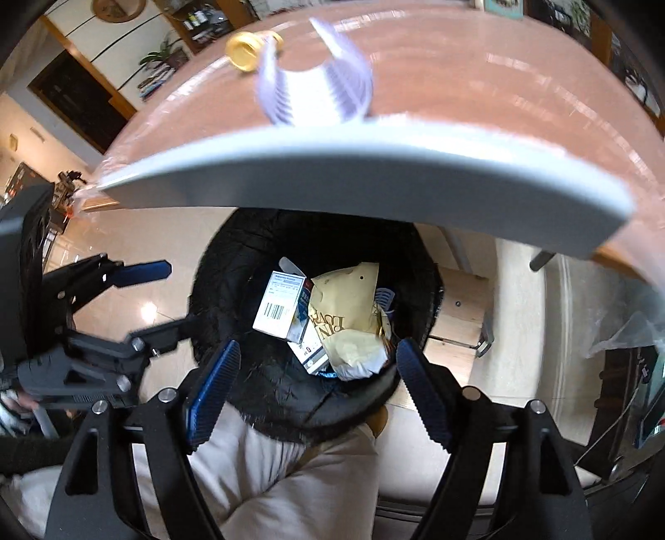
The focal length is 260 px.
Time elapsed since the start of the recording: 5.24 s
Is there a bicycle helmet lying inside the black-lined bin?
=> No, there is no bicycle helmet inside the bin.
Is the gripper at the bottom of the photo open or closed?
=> The gripper is open.
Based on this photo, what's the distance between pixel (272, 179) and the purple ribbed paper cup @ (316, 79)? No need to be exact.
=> 75 mm
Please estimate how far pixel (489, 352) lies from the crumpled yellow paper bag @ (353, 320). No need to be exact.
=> 680 mm
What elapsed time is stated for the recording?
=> 5.24 s
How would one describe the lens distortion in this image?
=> Strong wide-angle, fisheye-like distortion.
